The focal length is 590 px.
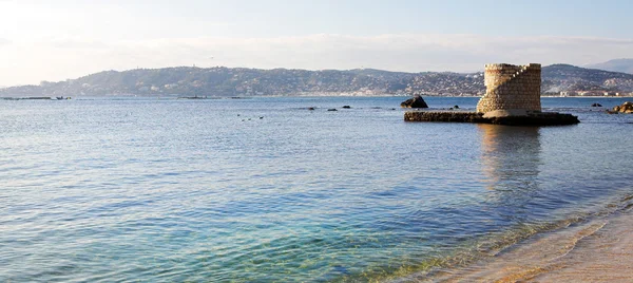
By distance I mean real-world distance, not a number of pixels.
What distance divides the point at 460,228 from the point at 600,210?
149 inches

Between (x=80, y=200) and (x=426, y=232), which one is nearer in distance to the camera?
(x=426, y=232)

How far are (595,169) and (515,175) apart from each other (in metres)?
3.53

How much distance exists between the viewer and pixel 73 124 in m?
54.5

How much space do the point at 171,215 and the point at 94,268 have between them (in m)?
3.55

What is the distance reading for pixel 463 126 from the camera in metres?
46.5

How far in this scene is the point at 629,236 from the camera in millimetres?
10023

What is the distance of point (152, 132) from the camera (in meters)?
41.0

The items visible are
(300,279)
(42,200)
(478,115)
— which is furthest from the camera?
(478,115)

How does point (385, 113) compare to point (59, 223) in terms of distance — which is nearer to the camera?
point (59, 223)

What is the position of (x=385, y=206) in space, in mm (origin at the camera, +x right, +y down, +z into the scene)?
(1535, 1441, 13109)

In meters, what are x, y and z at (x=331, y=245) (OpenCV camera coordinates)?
(0.25, 1.73, 9.80)

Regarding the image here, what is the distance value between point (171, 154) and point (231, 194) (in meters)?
11.3

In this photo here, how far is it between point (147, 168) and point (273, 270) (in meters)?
12.8

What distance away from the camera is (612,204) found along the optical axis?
13.4 metres

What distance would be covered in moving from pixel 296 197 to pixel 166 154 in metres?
12.5

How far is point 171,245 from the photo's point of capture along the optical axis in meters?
9.82

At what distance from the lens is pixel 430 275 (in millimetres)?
8133

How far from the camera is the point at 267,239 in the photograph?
33.7ft

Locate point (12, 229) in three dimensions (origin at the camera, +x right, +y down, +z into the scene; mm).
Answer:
(-5686, 1646, 11023)

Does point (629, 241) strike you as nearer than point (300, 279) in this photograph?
No

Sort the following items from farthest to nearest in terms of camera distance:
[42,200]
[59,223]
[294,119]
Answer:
[294,119], [42,200], [59,223]

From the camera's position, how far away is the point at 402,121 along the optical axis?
2133 inches
